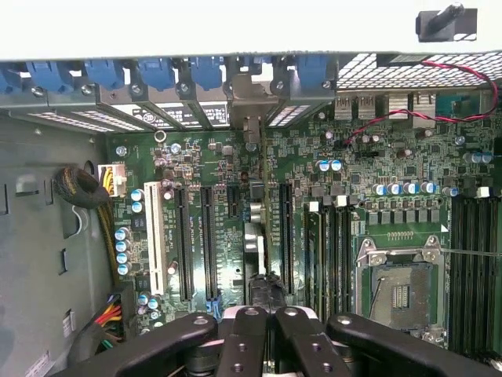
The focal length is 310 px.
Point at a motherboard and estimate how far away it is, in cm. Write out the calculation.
Location: (359, 219)
Endpoints: (115, 211), (495, 234)
Size in pixels = √((495 - 115)² + (234 - 211)²) = 381 px
Actual size ≈ 31.3 cm
Depth = focal length × actual size / size in pixels = 310 × 31.3 / 381 = 25.5 cm
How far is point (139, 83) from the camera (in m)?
0.13
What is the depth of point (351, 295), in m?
0.26
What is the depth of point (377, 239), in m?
0.25
